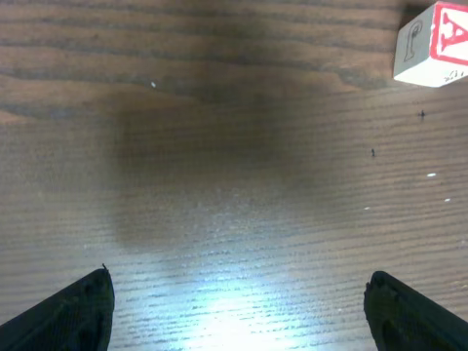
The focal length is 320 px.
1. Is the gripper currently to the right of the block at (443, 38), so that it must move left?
no
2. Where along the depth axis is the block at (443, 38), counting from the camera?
6.0 inches
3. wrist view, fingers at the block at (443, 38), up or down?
up
